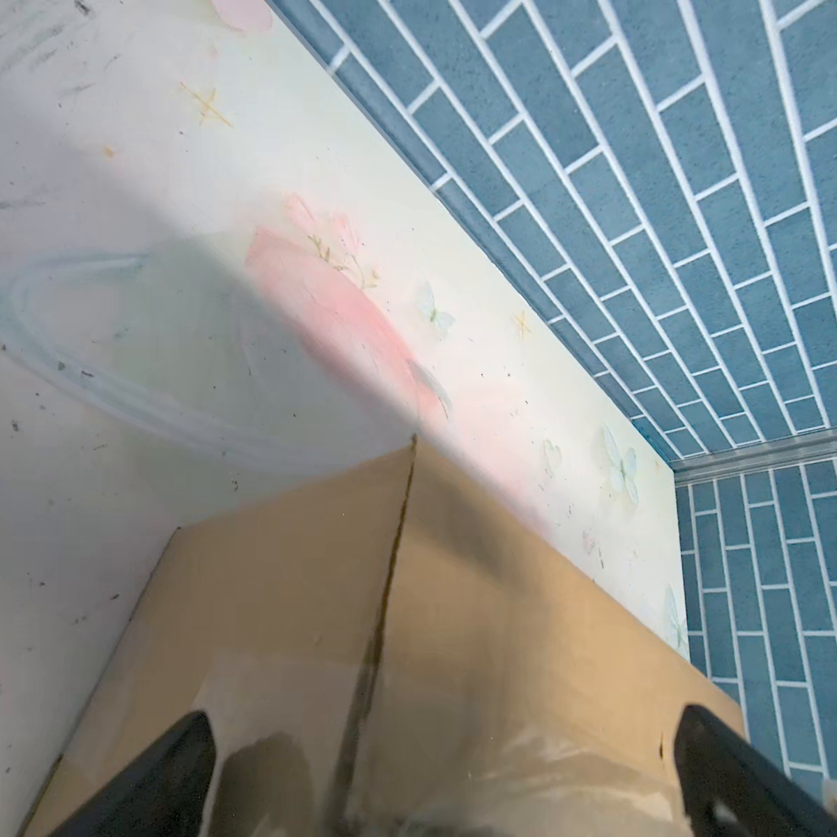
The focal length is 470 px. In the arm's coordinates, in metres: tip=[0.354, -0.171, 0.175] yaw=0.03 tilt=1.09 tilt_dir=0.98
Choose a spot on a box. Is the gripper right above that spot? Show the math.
Box: at (424, 681)
Where the gripper would land: (436, 730)
Offset right in the picture ≈ -0.008 m
Offset up in the picture ≈ 0.009 m
Picture right, in the arm's axes = (cos(yaw), sin(yaw)) = (cos(0.03), sin(0.03)) = (1.000, 0.030)
Picture up, in the arm's axes = (-sin(yaw), cos(yaw)) = (-0.030, 1.000)
Move = offset right × picture right + offset up × picture up = -0.008 × (1.000, 0.030) + 0.009 × (-0.030, 1.000) = (-0.008, 0.009) m
New position = tip + move = (0.354, -0.171) + (-0.008, 0.009) = (0.346, -0.162) m
Length of the move = √((-0.008)² + 0.009²) = 0.012 m
Lined up (within 0.02 m)? 0.012 < 0.02, so yes
